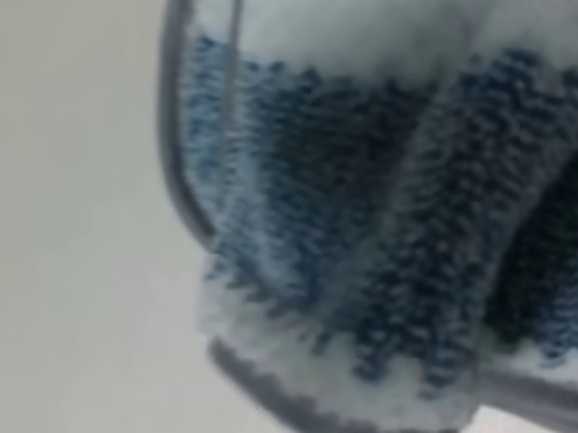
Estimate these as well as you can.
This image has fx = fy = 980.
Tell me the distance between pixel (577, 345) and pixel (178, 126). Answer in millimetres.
~107 millimetres
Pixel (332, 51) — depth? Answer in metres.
~0.167 metres
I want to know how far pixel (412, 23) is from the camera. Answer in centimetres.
~15.7 centimetres
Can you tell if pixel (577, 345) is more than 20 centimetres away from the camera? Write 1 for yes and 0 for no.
0
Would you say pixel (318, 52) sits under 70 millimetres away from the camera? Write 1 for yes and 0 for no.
0
